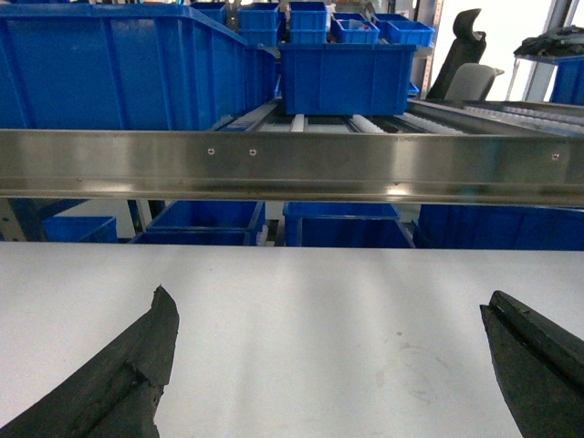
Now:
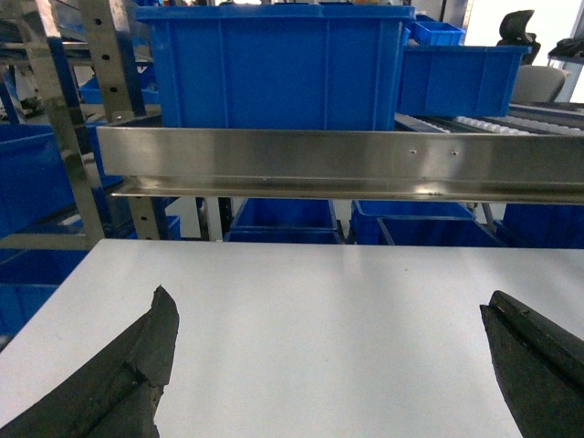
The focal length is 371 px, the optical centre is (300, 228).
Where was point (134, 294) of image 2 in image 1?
out of view
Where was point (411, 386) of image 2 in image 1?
hidden
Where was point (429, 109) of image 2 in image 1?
[324, 108]
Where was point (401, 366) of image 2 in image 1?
hidden
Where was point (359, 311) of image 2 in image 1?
[136, 312]
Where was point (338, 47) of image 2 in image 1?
[118, 47]
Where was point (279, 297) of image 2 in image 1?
[67, 298]
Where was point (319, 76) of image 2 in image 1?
[107, 75]
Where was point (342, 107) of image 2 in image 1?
[137, 106]
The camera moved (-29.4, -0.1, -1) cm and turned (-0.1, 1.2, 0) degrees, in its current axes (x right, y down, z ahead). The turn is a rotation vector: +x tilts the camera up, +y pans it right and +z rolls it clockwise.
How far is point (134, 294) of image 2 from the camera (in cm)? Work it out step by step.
Same point in image 1: out of view, so can't triangulate
Depth by eye ≈ 49.8 cm
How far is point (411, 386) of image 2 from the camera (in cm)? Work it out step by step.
Same point in image 1: hidden, so can't triangulate
Depth by eye ≈ 37.6 cm
